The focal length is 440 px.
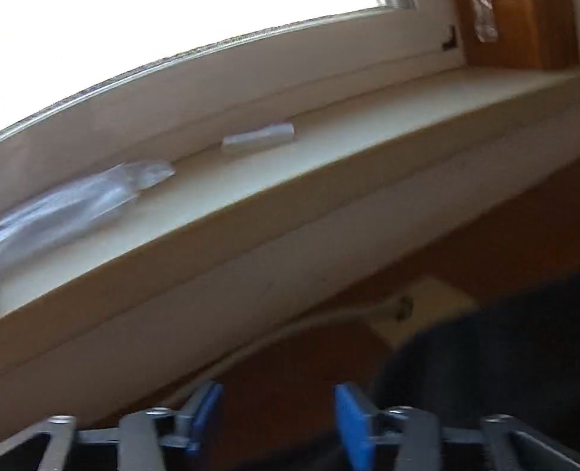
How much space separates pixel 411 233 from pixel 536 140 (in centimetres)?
18.9

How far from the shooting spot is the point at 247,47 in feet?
1.114

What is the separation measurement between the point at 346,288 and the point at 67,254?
20.1 cm

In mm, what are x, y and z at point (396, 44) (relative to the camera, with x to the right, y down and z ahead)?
(105, -191, 402)

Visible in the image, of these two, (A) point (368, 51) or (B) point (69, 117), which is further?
(A) point (368, 51)

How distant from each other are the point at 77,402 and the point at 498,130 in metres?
0.353

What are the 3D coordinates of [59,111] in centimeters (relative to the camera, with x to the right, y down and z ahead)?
(-16.7, -9.4, 28.5)

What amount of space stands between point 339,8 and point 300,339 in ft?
1.012

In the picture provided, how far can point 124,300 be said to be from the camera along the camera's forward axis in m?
0.205

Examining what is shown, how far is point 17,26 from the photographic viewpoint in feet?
0.868

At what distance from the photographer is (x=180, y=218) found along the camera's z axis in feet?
0.711

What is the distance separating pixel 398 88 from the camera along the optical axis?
1.274ft

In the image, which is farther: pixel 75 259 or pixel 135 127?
pixel 135 127

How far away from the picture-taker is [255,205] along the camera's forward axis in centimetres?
22.7

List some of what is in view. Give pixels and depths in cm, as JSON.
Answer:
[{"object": "windowsill", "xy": [330, 146], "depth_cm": 26.5}]

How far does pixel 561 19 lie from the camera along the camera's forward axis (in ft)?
1.149

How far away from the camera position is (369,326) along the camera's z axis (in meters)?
0.285
